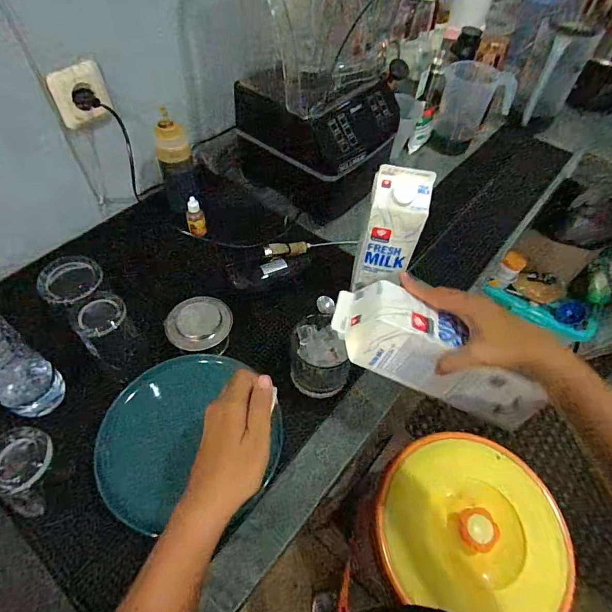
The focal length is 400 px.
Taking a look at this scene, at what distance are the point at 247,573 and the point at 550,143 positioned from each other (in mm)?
1151

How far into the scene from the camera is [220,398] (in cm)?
34.7

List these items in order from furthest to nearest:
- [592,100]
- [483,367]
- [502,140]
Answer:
[592,100] → [502,140] → [483,367]

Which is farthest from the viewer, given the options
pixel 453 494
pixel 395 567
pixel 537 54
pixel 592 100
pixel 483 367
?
pixel 592 100

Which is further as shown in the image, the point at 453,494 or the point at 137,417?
the point at 453,494

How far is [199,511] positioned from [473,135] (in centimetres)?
103.0

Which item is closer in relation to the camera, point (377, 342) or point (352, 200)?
point (377, 342)

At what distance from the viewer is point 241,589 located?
17.18 inches

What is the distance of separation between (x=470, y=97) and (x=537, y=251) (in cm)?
70.6

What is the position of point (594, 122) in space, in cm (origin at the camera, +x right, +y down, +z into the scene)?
(87.0, -55.5, 120.2)

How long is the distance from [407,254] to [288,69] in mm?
341

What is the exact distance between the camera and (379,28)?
2.076 ft

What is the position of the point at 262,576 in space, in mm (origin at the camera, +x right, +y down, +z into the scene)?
(-49, 305, 449)

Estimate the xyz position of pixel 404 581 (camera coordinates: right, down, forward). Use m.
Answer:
(0.144, 0.400, 0.579)

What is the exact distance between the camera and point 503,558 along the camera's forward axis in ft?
1.99

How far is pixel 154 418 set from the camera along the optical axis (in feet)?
1.63

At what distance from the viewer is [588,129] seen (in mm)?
1221

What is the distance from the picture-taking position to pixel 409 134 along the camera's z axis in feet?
3.08

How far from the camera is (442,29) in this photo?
3.252 feet

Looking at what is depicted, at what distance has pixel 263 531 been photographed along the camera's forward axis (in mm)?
472

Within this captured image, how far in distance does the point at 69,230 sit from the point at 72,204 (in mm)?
50

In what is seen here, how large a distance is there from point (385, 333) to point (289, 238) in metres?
0.44
